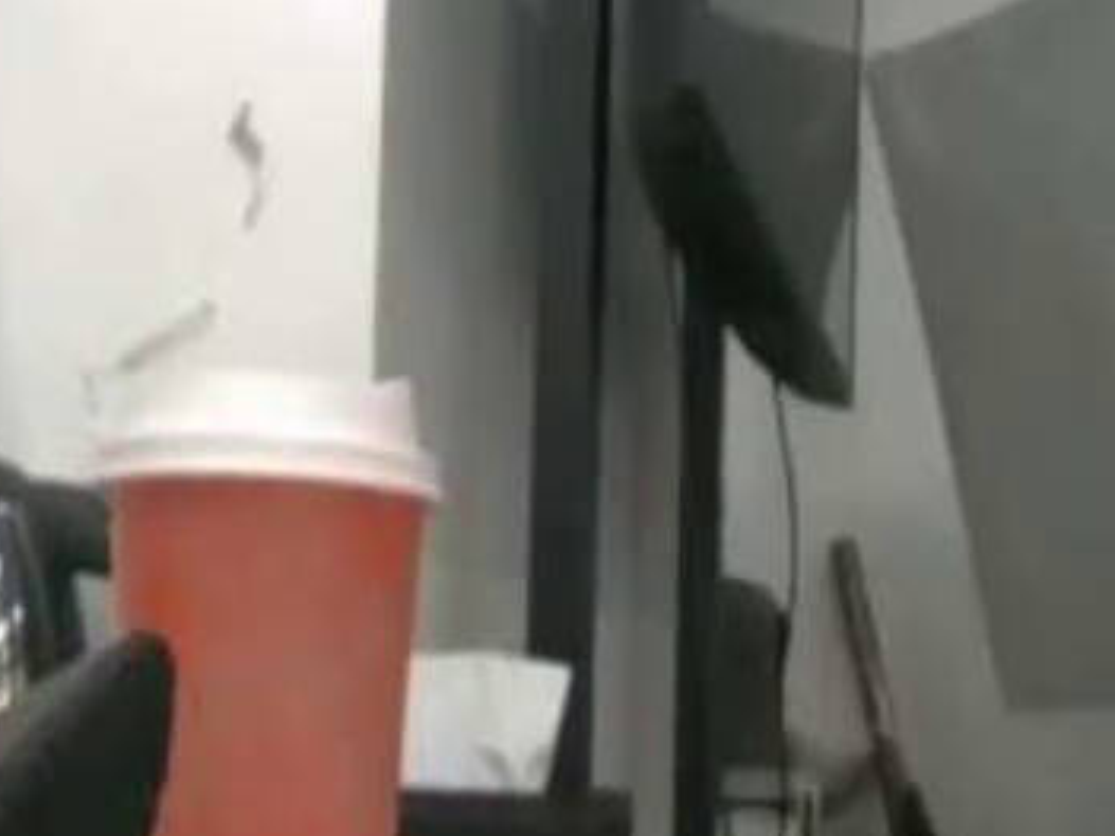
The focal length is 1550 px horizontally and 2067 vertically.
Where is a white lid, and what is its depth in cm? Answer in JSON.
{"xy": [204, 418], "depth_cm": 35.8}
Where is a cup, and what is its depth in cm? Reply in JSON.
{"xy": [277, 497], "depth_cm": 35.7}
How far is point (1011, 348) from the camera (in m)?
1.946
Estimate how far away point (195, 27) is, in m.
1.031
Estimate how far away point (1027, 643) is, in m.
2.191
